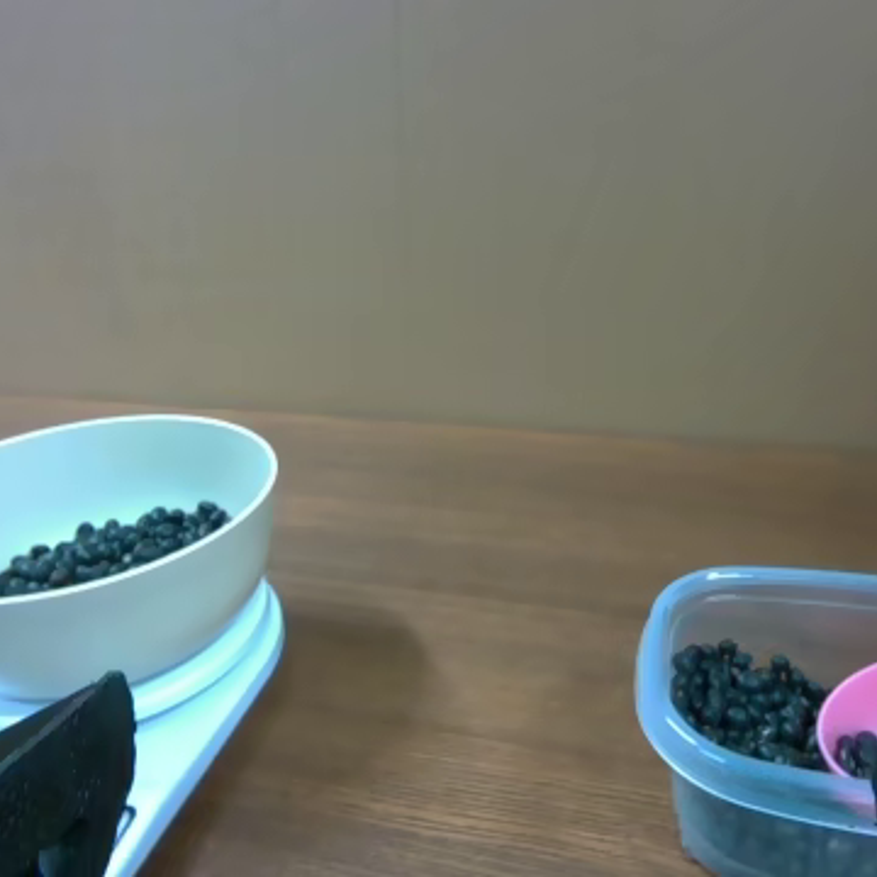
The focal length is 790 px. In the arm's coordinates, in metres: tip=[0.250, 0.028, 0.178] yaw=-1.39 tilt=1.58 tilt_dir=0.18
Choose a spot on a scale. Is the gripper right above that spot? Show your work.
Scale: at (222, 668)
Where the gripper would land: below the image
Error right in the image ≈ -0.130 m
Error up in the image ≈ 0.196 m
Image right, in the arm's axes = (cos(yaw), sin(yaw)) = (cos(-1.39), sin(-1.39)) = (0.180, -0.984)
Image up, in the arm's axes = (-sin(yaw), cos(yaw)) = (0.984, 0.180)
Move = error right · image right + error up · image up = -0.130 · (0.180, -0.984) + 0.196 · (0.984, 0.180) = (0.169, 0.163) m
New position = tip + move = (0.250, 0.028) + (0.169, 0.163) = (0.419, 0.191) m
Length of the move = √(0.169² + 0.163²) = 0.235 m
Lined up (within 0.02 m)? 0.235 ≥ 0.02, so no
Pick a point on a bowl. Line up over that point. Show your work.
Bowl: at (88, 610)
Where the gripper would land: below the image
Error right in the image ≈ -0.154 m
Error up in the image ≈ 0.156 m
Image right, in the arm's axes = (cos(yaw), sin(yaw)) = (cos(-1.39), sin(-1.39)) = (0.180, -0.984)
Image up, in the arm's axes = (-sin(yaw), cos(yaw)) = (0.984, 0.180)
Move = error right · image right + error up · image up = -0.154 · (0.180, -0.984) + 0.156 · (0.984, 0.180) = (0.126, 0.180) m
New position = tip + move = (0.250, 0.028) + (0.126, 0.180) = (0.376, 0.208) m
Length of the move = √(0.126² + 0.180²) = 0.220 m
Already lined up (within 0.02 m)? 0.220 ≥ 0.02, so no
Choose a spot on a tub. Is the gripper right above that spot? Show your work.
Tub: at (719, 610)
Where the gripper would land: below the image
Error right in the image ≈ 0.081 m
Error up in the image ≈ 0.197 m
Image right, in the arm's axes = (cos(yaw), sin(yaw)) = (cos(-1.39), sin(-1.39)) = (0.180, -0.984)
Image up, in the arm's axes = (-sin(yaw), cos(yaw)) = (0.984, 0.180)
Move = error right · image right + error up · image up = 0.081 · (0.180, -0.984) + 0.197 · (0.984, 0.180) = (0.208, -0.044) m
New position = tip + move = (0.250, 0.028) + (0.208, -0.044) = (0.458, -0.016) m
Length of the move = √(0.208² + (-0.044)²) = 0.213 m
Lined up (within 0.02 m)? 0.213 ≥ 0.02, so no
